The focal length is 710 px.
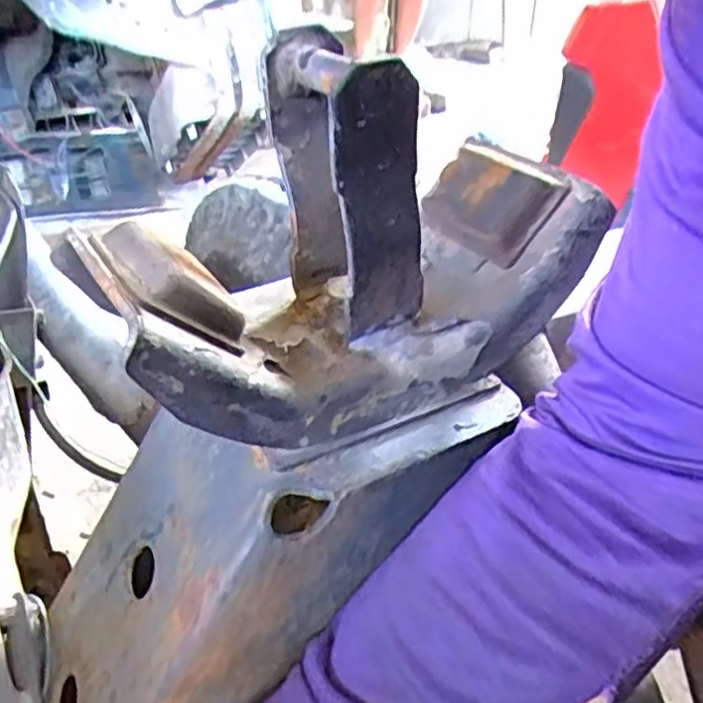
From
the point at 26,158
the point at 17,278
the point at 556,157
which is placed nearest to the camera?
the point at 17,278

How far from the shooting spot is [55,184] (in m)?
1.258

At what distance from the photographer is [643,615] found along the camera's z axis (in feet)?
0.907

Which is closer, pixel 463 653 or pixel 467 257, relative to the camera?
pixel 463 653

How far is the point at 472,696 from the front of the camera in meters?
0.274

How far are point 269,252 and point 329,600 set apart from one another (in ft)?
1.609

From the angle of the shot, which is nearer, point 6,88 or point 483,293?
point 483,293

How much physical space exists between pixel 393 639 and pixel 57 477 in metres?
1.122

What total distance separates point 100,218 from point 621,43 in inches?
44.46

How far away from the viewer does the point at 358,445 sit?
0.297 meters

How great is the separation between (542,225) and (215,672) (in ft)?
0.782

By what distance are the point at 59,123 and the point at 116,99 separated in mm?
111

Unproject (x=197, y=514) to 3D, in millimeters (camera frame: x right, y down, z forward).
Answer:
(-67, 70, 305)

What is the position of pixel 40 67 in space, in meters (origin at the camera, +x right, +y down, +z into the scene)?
(-0.496, -0.453, 1.129)

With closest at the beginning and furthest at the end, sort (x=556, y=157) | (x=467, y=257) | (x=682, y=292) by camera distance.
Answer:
(x=682, y=292) → (x=467, y=257) → (x=556, y=157)

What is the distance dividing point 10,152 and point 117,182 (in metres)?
0.228

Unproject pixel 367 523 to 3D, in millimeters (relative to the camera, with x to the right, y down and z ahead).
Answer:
(7, 74, 305)

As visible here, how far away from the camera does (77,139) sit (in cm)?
129.0

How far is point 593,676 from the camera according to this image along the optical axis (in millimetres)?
275

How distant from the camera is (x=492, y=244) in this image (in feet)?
1.022

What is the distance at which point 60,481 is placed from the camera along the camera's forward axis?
4.152 feet

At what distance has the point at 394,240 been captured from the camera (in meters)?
0.275
